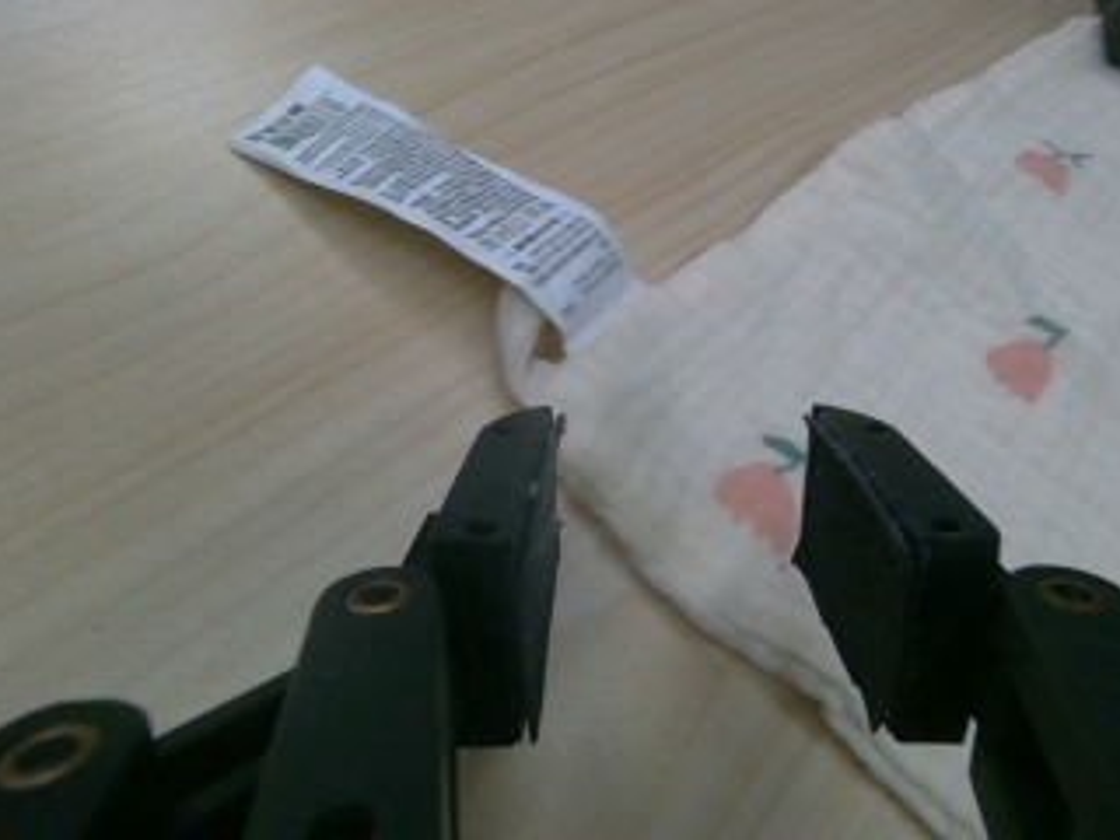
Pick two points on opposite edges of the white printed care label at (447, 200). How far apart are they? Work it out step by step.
True span ≈ 8.9 cm
Edge pixels: (280, 99), (618, 304)
Apparent span = √((618 - 280)² + (304 - 99)²) = 395 px
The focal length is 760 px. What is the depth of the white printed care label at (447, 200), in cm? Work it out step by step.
Distance from the camera = focal length × true span / apparent span = 760 × 8.9 / 395 = 17.1 cm
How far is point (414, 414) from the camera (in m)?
0.136
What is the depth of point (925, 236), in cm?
19.3
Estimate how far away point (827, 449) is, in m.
0.091
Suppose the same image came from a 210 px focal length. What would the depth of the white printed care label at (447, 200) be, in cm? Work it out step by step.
Distance from the camera = focal length × true span / apparent span = 210 × 8.9 / 395 = 4.7 cm
